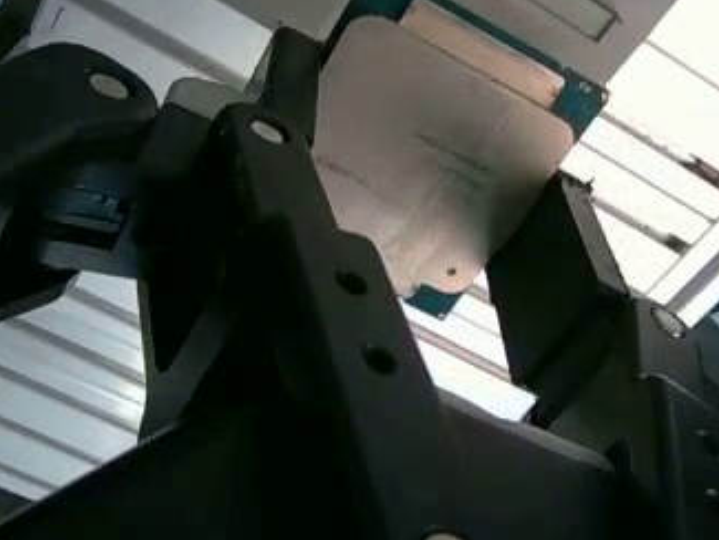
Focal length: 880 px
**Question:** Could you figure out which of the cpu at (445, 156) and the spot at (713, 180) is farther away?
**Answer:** The spot at (713, 180)

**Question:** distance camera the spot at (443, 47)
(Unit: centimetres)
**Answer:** Approximately 13.3 centimetres

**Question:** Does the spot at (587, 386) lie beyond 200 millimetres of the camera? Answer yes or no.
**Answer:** No

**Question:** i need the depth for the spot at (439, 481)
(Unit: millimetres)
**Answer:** Approximately 70 millimetres

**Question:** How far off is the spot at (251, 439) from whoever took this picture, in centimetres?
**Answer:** Approximately 7.6 centimetres

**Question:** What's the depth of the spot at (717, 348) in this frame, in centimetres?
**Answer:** Approximately 150.6 centimetres

